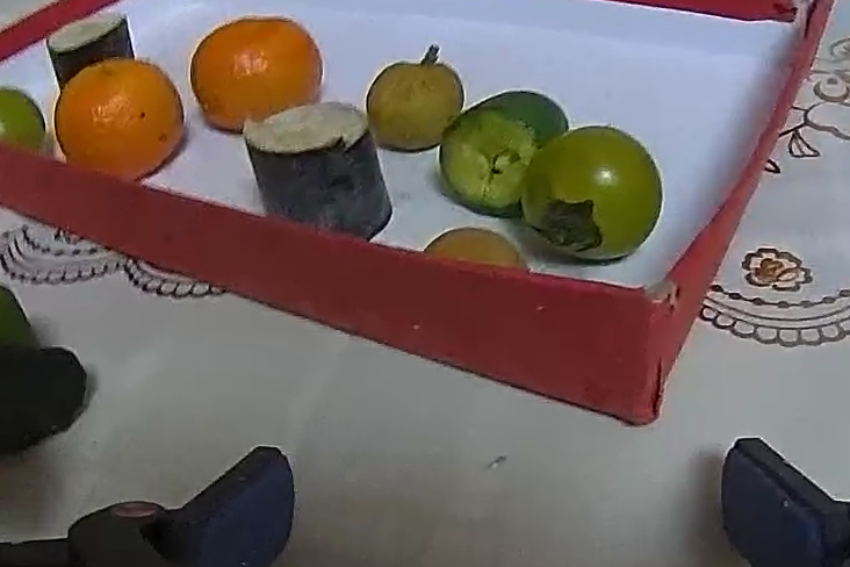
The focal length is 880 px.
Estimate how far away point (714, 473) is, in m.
0.166
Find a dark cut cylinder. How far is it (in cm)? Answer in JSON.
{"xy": [314, 155], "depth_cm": 21.5}
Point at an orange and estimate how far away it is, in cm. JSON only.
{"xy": [256, 65], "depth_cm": 27.4}
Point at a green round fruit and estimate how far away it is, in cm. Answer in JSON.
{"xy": [590, 191], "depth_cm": 20.2}
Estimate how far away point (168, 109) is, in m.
0.263
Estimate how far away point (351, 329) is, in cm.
20.2
